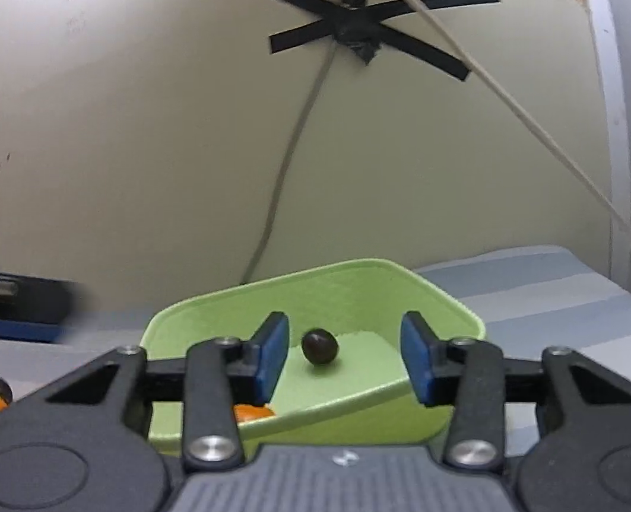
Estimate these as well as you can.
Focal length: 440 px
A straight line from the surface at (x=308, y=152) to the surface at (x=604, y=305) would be 31 cm long.
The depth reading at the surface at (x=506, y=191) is 42 cm.
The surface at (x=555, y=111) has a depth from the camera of 39 cm.
